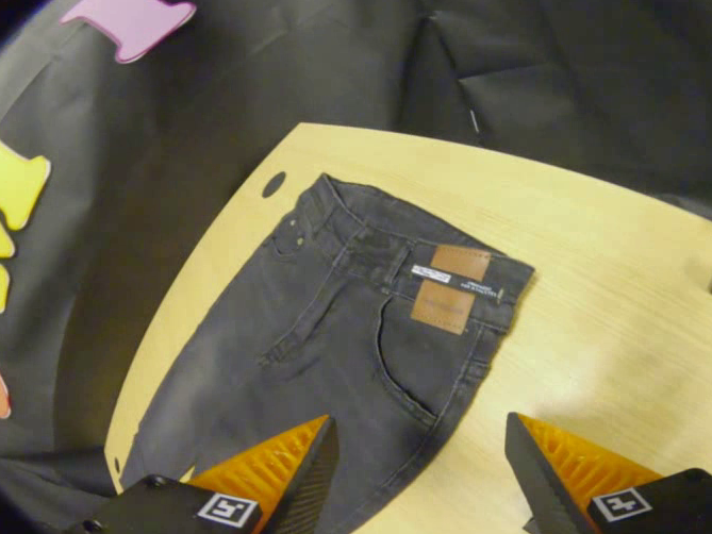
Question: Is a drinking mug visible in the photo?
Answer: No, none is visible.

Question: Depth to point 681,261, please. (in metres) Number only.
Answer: 0.130

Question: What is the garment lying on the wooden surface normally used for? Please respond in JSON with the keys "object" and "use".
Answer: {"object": "jeans", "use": "worn as clothing on the legs and lower body"}

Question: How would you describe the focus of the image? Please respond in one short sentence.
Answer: The image is somewhat soft, with fine details such as small lettering appearing blurred.

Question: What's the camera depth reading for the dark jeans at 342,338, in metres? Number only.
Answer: 0.257

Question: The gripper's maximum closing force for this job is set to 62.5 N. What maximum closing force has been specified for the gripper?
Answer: 62.5 N

